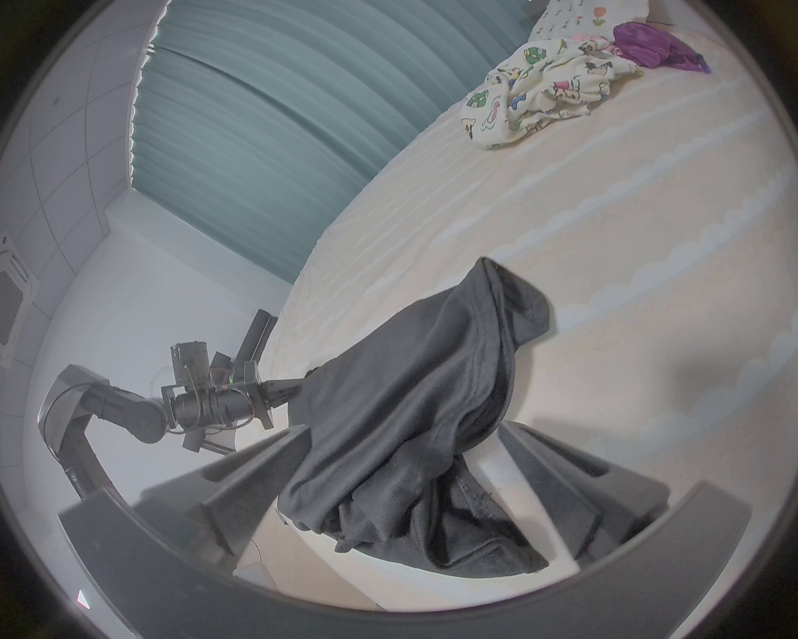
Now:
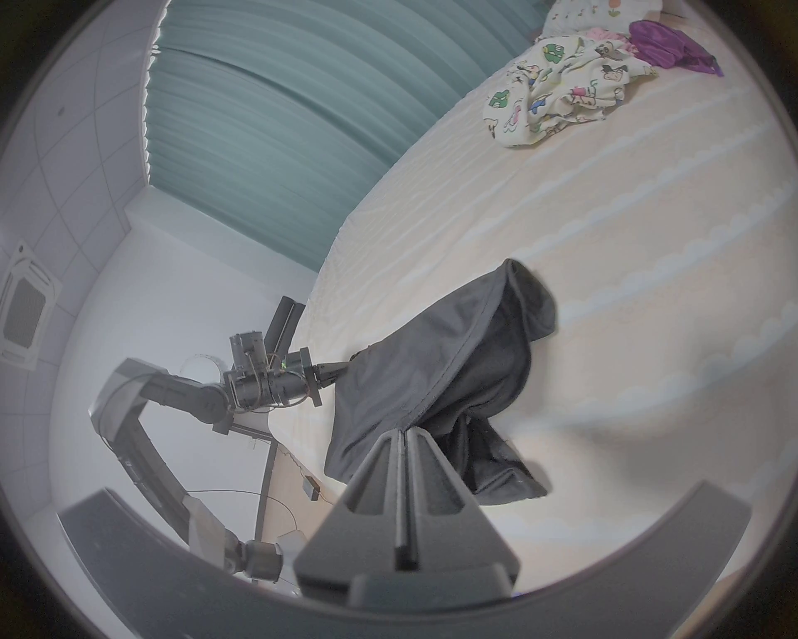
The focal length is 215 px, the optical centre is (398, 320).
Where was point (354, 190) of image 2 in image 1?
[334, 203]
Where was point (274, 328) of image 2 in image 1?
[248, 342]
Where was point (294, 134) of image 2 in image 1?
[277, 143]
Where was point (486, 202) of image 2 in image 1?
[462, 202]
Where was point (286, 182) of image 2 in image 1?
[266, 192]
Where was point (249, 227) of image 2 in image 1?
[227, 237]
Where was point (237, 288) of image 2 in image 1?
[212, 299]
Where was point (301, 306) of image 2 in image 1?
[275, 319]
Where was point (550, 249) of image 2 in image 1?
[537, 244]
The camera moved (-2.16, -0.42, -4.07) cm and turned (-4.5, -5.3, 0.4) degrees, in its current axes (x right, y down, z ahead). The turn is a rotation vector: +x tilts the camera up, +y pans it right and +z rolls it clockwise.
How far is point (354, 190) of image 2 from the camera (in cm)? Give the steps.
In image 1: (334, 203)
Lens distortion: too large to triangulate
Estimated depth ≈ 159.8 cm
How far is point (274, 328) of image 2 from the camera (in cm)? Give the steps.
In image 1: (248, 342)
Lens distortion: too large to triangulate
Estimated depth ≈ 216.1 cm
